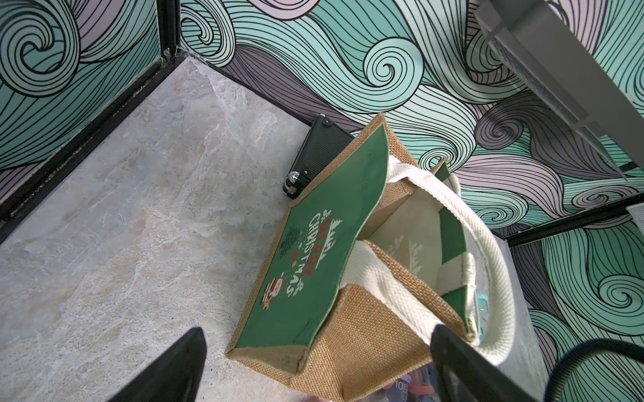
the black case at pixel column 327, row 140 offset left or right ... Right 2.1 cm
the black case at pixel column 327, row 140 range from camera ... 49.1 cm
